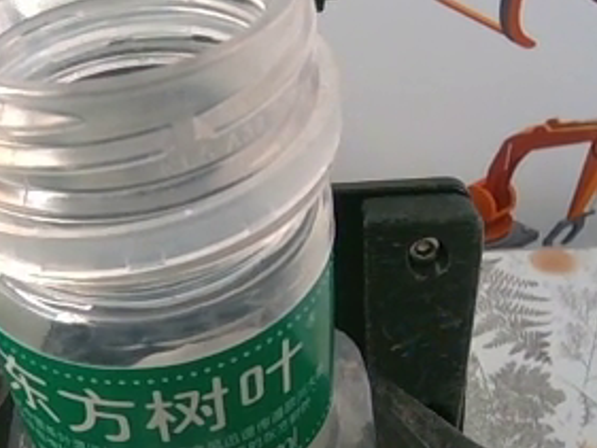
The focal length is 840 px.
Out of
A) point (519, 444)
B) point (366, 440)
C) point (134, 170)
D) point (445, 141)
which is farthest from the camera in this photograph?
point (445, 141)

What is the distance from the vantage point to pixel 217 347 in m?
0.09

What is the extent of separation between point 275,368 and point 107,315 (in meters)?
0.02

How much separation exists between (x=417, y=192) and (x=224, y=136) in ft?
0.28

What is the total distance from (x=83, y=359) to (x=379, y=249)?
0.08 meters

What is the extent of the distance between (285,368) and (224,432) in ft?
0.04

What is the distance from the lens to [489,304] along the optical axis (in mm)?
761

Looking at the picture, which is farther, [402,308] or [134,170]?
[402,308]

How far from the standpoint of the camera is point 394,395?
0.13 meters

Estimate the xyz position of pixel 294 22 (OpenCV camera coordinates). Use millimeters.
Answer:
(-1, -21, 90)

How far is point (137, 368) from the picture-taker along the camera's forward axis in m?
0.09

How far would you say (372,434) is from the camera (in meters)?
0.13

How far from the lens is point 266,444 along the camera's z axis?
0.11m

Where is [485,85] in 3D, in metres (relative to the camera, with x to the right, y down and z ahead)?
(0.168, -0.124, 0.797)

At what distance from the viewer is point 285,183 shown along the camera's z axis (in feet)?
0.30

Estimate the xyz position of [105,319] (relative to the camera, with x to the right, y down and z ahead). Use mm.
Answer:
(-21, 10, 88)

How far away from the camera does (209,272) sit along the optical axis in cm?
8.8

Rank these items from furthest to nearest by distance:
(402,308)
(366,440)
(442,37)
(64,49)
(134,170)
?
(442,37) > (402,308) > (366,440) > (64,49) > (134,170)

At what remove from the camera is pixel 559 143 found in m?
0.84

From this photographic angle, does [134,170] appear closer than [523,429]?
Yes

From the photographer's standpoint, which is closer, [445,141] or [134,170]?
[134,170]

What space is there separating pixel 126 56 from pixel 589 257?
76.8 centimetres
